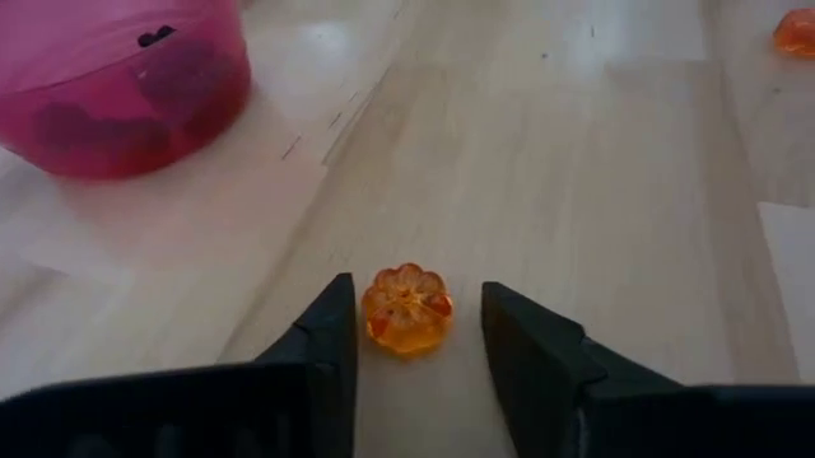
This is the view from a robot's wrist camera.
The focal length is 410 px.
Input: How wide does the hand have to open to take the orange pumpkin? No need to be exact.
Output: 2 cm, roughly.
